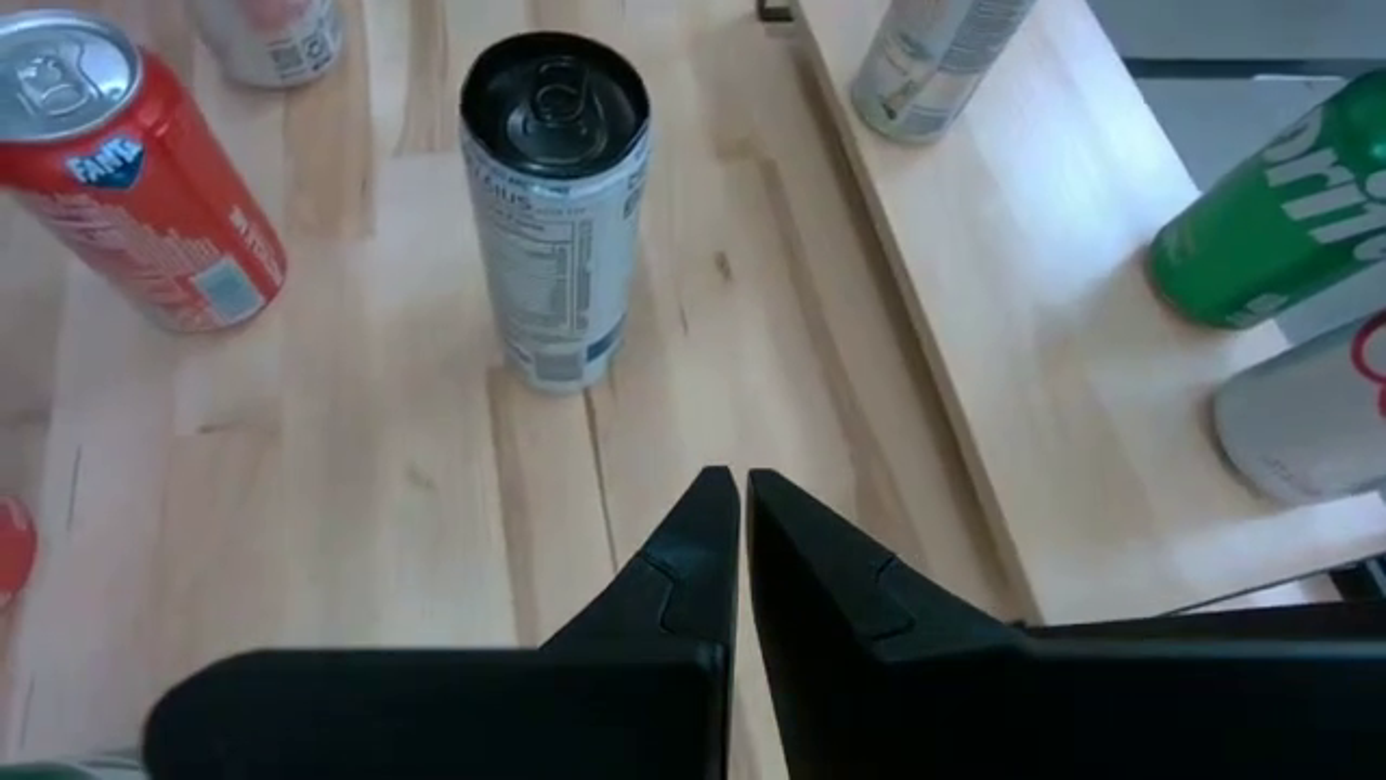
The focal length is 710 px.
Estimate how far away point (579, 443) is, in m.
0.33
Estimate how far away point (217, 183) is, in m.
0.26
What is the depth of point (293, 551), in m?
0.29
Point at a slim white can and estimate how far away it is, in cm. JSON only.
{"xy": [940, 42], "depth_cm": 31.2}
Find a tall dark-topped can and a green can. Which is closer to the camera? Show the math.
Tall dark-topped can: pixel (555, 98), depth ~ 20.3 cm
Green can: pixel (1278, 235), depth ~ 29.3 cm
Compare the depths: 20.3 < 29.3
Closer to the camera: tall dark-topped can
